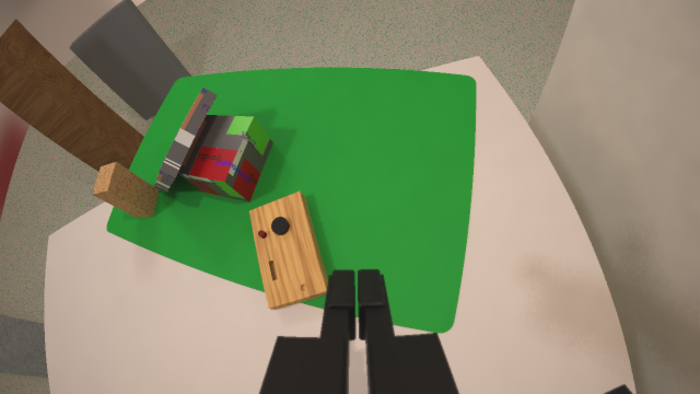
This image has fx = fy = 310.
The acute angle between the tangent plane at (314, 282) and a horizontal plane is 0°.
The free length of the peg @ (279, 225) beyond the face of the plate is 6 millimetres.
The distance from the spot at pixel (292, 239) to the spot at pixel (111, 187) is 258 millimetres.
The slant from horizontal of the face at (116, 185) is 90°.
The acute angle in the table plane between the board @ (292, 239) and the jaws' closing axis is 74°.
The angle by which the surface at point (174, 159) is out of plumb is 38°.
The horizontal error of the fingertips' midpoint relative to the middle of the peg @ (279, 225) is 144 millimetres.
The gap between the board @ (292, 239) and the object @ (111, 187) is 184 millimetres.
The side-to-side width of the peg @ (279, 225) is 19 millimetres.
